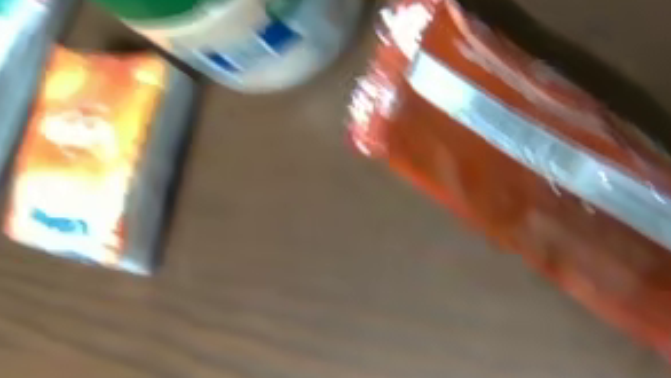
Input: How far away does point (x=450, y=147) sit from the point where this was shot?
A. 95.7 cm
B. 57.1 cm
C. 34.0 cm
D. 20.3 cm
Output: D
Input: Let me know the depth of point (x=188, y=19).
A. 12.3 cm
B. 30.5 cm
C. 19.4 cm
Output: C
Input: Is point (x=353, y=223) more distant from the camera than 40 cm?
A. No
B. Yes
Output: A
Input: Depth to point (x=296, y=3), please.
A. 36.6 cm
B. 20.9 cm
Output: B
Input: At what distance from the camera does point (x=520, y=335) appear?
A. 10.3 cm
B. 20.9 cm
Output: B
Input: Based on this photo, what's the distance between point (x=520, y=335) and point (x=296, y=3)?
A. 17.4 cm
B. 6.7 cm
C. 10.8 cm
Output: C
